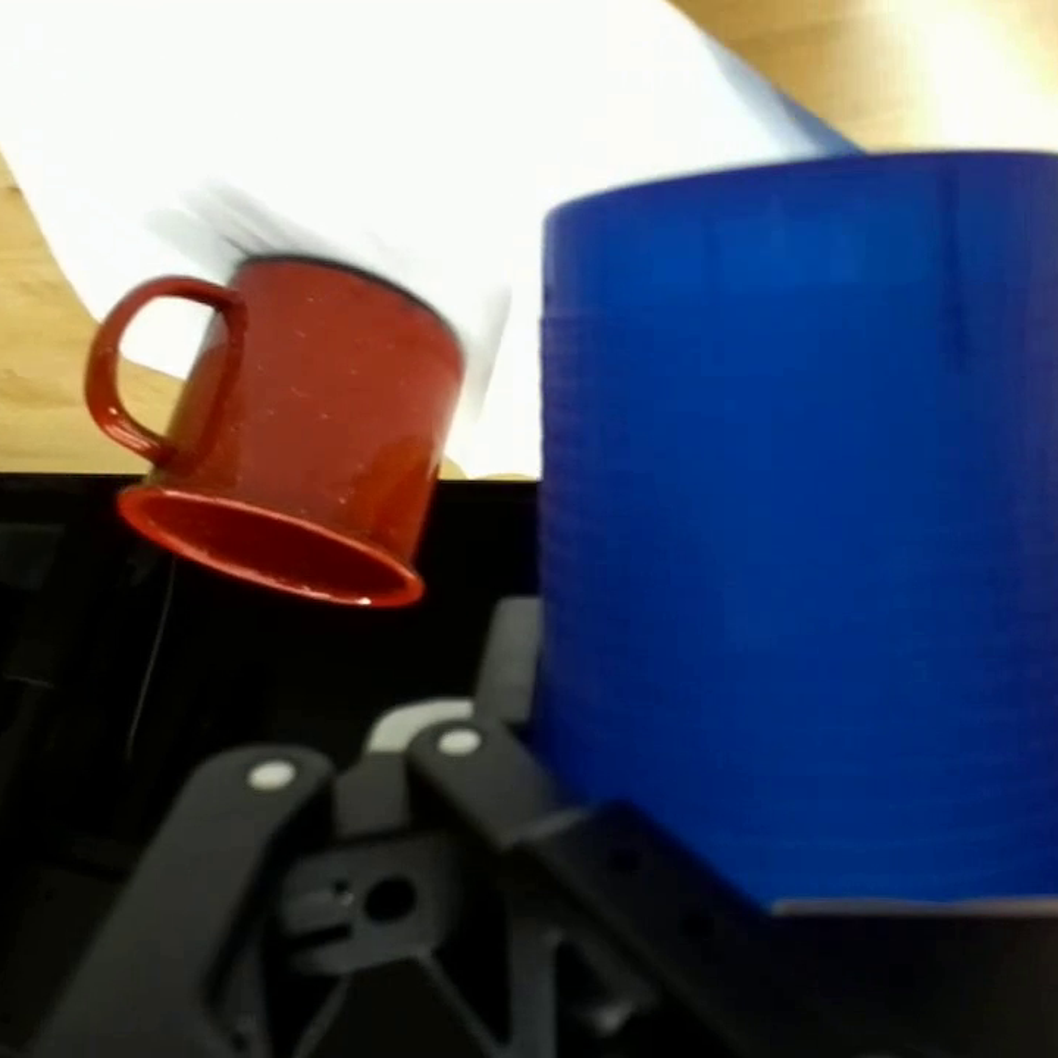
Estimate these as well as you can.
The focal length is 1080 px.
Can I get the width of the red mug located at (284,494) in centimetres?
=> 9.8
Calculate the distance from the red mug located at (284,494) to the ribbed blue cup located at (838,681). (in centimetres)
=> 21.4
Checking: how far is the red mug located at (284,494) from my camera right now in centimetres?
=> 28.8
